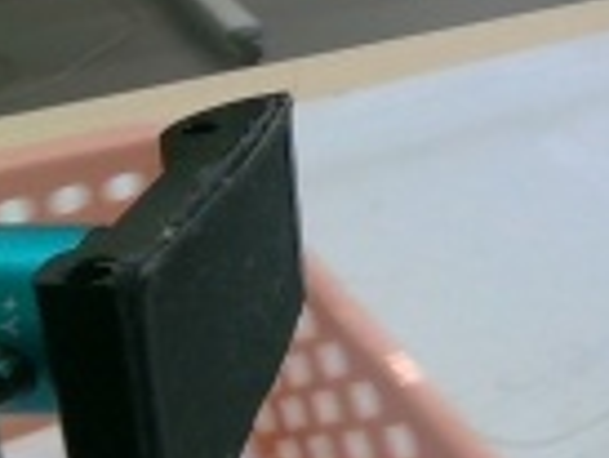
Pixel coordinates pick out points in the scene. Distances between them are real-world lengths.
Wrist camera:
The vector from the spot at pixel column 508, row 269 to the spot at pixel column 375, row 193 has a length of 2.8 inches.
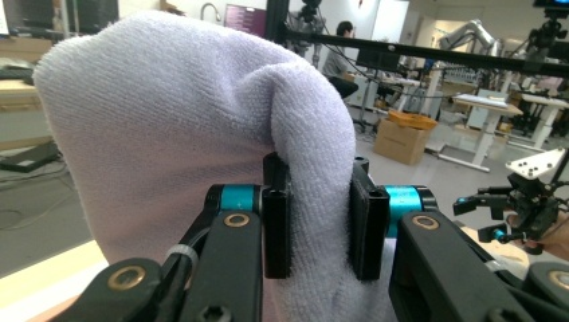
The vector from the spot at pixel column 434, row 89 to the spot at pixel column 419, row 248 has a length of 150.3 inches.
